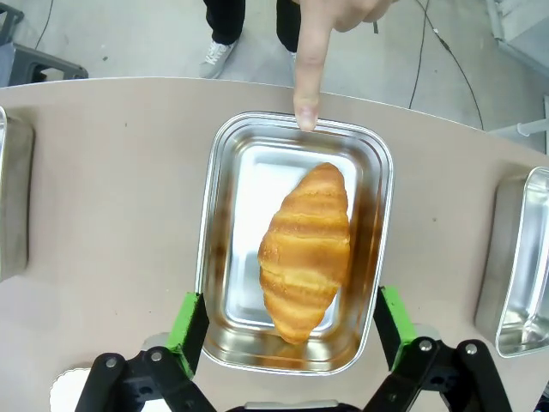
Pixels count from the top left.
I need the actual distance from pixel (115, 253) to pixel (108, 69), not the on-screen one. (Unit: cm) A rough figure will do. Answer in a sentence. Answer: From pixel (115, 253) to pixel (108, 69) it is 131 centimetres.
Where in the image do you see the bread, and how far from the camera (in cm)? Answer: (306, 251), 22 centimetres
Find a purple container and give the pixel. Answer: I can't find the purple container in this picture.
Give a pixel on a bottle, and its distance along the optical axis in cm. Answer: The camera can't see the bottle from here.
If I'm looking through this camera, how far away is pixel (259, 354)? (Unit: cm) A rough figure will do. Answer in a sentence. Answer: Pixel (259, 354) sits 23 centimetres from the camera.
